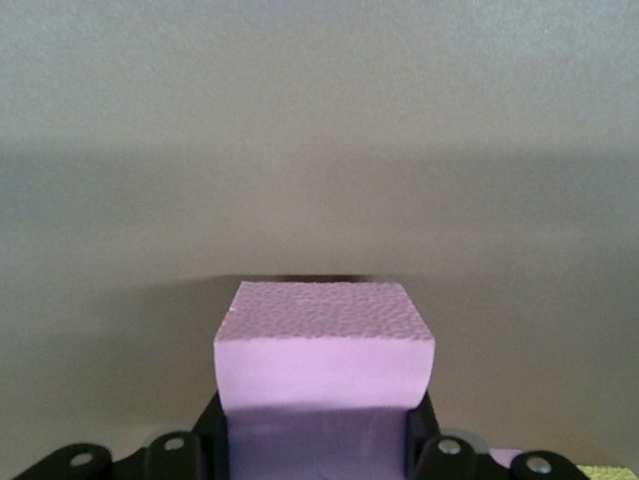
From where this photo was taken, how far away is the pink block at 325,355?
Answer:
around 12.9 cm
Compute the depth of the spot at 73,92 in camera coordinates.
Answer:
around 18.0 cm
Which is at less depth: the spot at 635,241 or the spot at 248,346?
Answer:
the spot at 248,346
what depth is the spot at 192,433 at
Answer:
around 12.4 cm
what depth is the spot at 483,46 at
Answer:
around 17.7 cm
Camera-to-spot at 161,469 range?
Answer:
around 10.7 cm
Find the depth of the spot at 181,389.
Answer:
around 21.9 cm
